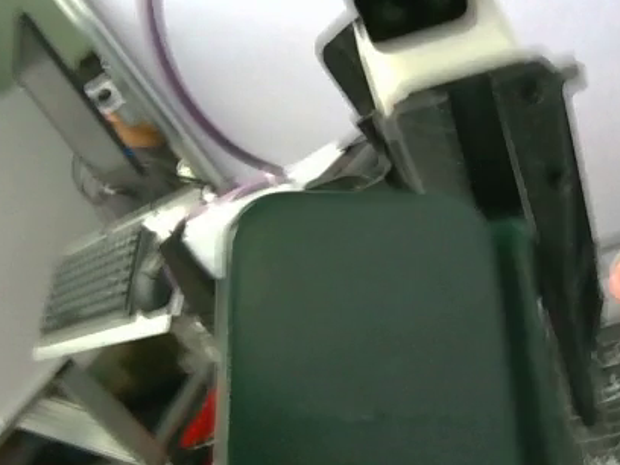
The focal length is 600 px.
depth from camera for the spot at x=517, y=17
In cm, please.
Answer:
67.9
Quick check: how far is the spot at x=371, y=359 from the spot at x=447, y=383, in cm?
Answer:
1.6
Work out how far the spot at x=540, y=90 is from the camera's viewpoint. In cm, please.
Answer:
17.8
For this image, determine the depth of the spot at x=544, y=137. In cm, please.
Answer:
17.5
